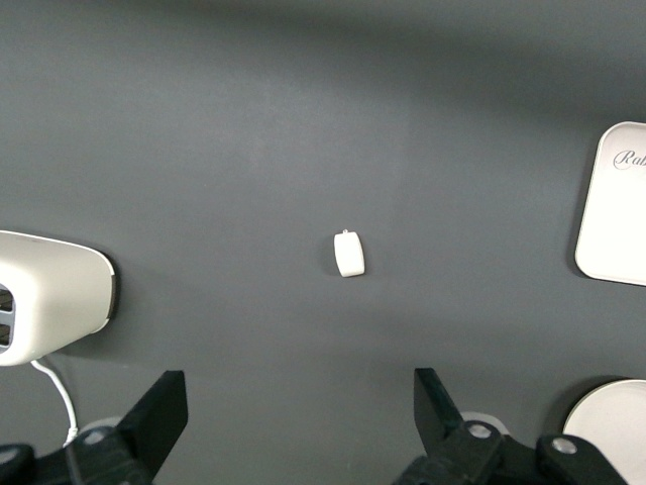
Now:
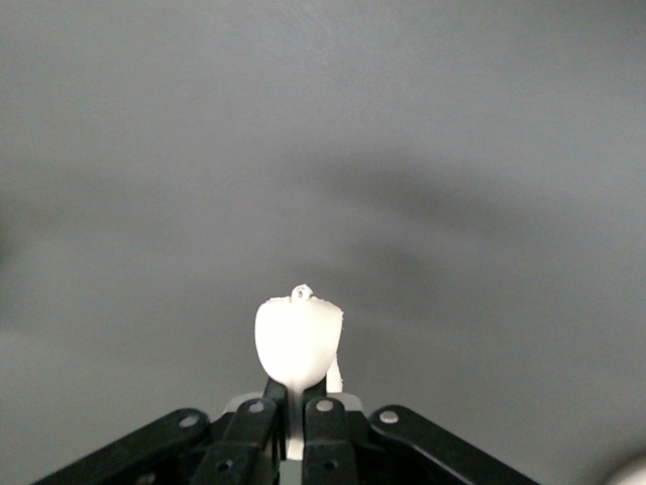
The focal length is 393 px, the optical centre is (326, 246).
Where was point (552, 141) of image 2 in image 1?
[437, 189]
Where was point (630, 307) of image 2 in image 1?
[515, 278]
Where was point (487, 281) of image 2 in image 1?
[425, 274]
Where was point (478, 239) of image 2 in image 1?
[414, 249]
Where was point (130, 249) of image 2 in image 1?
[213, 285]
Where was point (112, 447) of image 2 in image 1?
on the gripper
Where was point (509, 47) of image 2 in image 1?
[402, 149]
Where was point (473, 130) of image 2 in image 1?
[395, 190]
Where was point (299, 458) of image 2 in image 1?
moved
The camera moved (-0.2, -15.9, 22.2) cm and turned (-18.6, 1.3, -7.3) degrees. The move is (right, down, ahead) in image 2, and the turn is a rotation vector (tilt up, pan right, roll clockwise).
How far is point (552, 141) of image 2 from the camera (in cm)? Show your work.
Same point in image 1: (437, 189)
Lens distortion: small
Corrected for the turn = (437, 189) rotated by (18.6, -1.3, 7.3) degrees = (454, 65)
Shift in x = 454 - 552 = -98 px
Pixels from centre = 454 - 326 = 128 px
Depth = (focal length · move right - pixels from centre · move ahead) / shift = (393 · (-0.2) - 128 · 22.2) / (-98) = (-78.6 - 2841.6) / (-98) = -2920.2 / (-98) = 29.8 cm
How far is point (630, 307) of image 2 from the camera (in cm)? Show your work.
Same point in image 1: (515, 278)
Lens distortion: small
Corrected for the turn = (515, 278) rotated by (18.6, -1.3, 7.3) degrees = (510, 173)
Shift in y = 173 - 307 = -134 px
Pixels from centre = 173 - 246 = -73 px
Depth = (focal length · move down - pixels from centre · move ahead) / shift = (393 · (-15.9) - (-73) · 22.2) / (-134) = (-6248.7 - (-1620.6)) / (-134) = -4628.1 / (-134) = 34.5 cm
